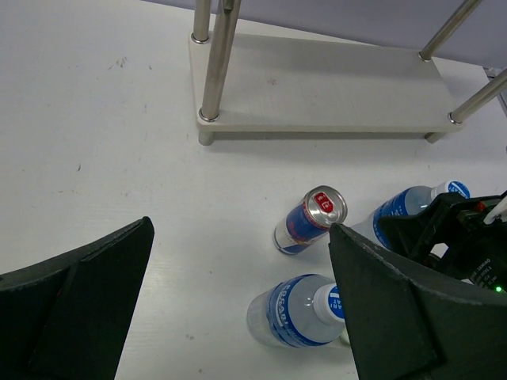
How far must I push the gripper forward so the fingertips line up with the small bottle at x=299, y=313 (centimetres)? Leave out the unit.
0.6
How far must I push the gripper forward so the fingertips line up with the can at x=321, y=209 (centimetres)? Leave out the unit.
12.7
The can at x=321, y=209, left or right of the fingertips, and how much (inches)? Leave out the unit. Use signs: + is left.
-3.2
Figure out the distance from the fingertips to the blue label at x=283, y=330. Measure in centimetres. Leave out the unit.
17.6
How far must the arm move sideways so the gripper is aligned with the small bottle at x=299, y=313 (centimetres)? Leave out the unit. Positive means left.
-4.6
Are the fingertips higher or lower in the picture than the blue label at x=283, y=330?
higher
